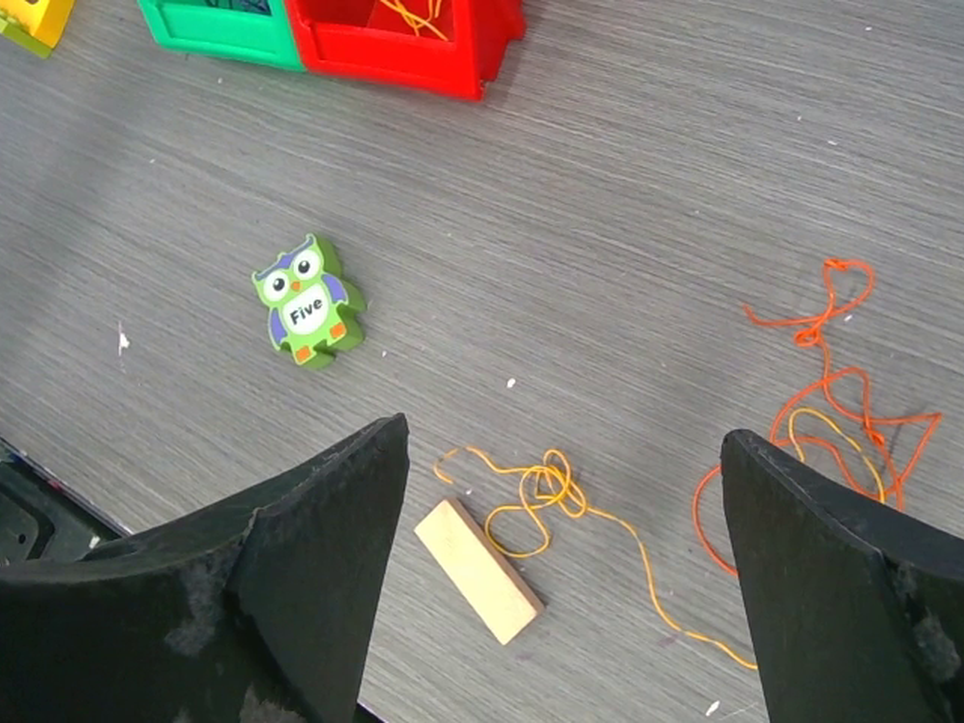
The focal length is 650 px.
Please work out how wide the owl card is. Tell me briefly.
0.055 meters
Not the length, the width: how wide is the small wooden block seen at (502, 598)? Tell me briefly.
The small wooden block seen at (502, 598): about 0.028 meters.
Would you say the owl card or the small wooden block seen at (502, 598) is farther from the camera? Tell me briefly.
The more distant is the owl card.
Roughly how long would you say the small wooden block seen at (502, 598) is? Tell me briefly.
It's about 0.073 meters long.
